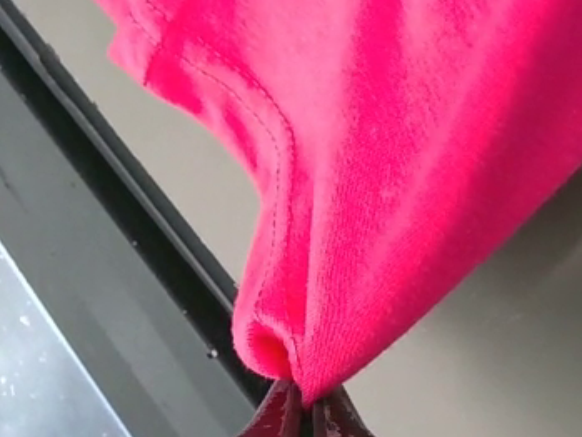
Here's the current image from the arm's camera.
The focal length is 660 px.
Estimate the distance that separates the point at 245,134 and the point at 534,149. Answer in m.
0.084 m

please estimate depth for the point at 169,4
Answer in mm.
183 mm

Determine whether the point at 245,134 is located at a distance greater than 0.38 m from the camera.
no

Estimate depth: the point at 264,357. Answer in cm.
13.1 cm

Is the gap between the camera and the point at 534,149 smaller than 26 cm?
yes

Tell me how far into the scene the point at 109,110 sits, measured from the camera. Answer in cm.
24.9 cm

